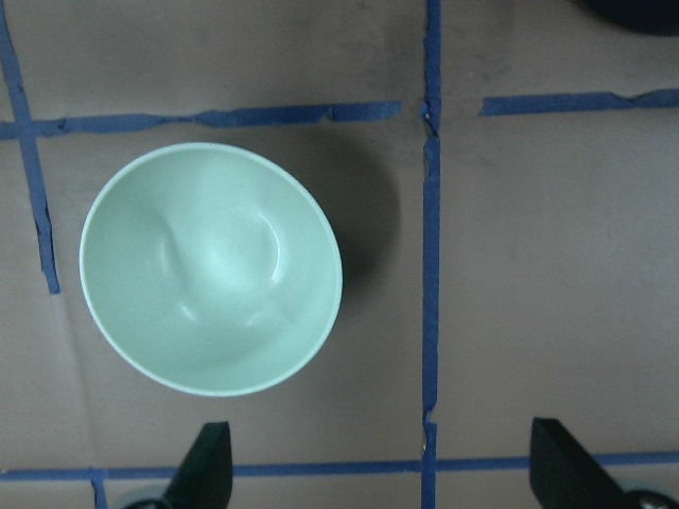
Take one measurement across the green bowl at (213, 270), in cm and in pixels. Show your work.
Actual span ≈ 13.4 cm
Edges: (80, 269), (342, 269)
Span in pixels = 342 − 80 = 262 px
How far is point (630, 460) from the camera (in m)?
0.339
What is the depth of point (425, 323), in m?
0.313
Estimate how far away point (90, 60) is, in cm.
27.3
